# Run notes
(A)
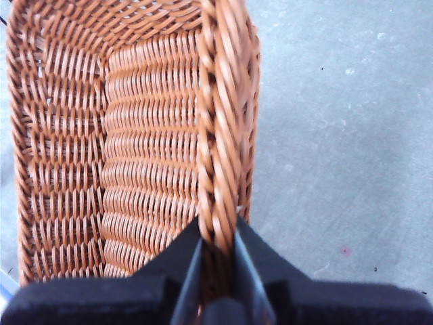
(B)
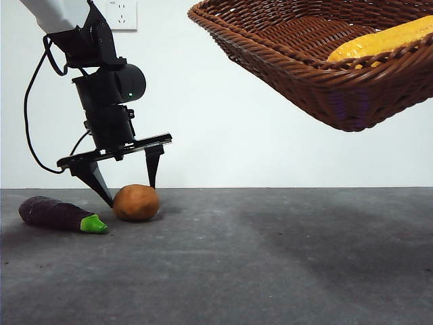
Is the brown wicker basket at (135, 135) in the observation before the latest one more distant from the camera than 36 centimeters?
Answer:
Nope
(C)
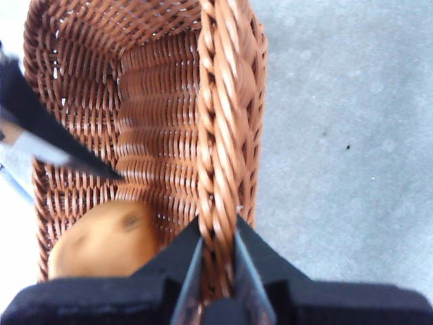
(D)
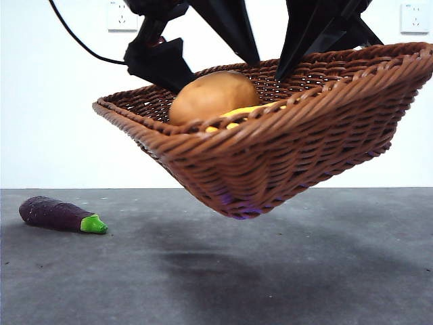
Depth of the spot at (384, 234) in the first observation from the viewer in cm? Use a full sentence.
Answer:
The camera is separated from the spot at (384, 234) in the first observation by 36.6 centimeters.
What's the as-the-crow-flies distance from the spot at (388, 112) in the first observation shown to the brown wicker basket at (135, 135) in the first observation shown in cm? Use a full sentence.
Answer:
The distance of the spot at (388, 112) in the first observation shown from the brown wicker basket at (135, 135) in the first observation shown is about 35.8 centimeters.
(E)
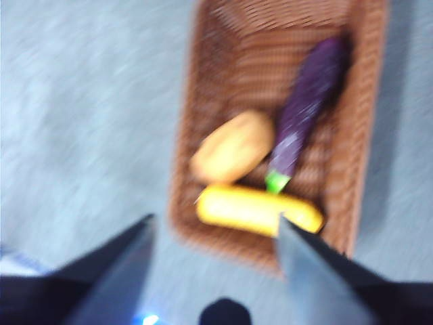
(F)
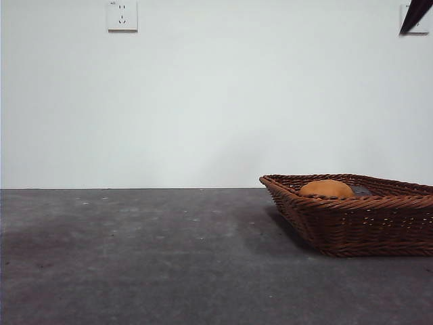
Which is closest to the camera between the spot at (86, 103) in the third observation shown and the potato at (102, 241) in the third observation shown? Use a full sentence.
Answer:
Out of the spot at (86, 103) in the third observation shown and the potato at (102, 241) in the third observation shown, closest to the camera is the potato at (102, 241) in the third observation shown.
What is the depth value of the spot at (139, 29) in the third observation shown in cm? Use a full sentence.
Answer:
The distance between the camera and the spot at (139, 29) in the third observation shown comes out to 23.6 centimeters.
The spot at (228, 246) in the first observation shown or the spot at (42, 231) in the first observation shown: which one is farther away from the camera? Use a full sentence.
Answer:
In terms of distance to the camera, between the spot at (228, 246) in the first observation shown and the spot at (42, 231) in the first observation shown the larger belongs to the spot at (42, 231) in the first observation shown.
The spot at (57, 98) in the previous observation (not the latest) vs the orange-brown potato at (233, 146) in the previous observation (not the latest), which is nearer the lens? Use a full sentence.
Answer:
In the comparison between the spot at (57, 98) in the previous observation (not the latest) and the orange-brown potato at (233, 146) in the previous observation (not the latest), the closer to the camera is the orange-brown potato at (233, 146) in the previous observation (not the latest).
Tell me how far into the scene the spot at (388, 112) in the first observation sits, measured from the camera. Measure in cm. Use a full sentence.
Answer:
From where the picture was taken, the spot at (388, 112) in the first observation is about 42.7 centimeters away.
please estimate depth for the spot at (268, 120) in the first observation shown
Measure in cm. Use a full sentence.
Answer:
The image puts the spot at (268, 120) in the first observation shown at a depth of 45.7 centimeters.
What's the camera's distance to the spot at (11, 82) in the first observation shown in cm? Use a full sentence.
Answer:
The image puts the spot at (11, 82) in the first observation shown at a depth of 21.4 centimeters.
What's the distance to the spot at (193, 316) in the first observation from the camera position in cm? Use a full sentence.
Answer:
Along the camera's viewing axis, the spot at (193, 316) in the first observation is 10.0 centimeters out.
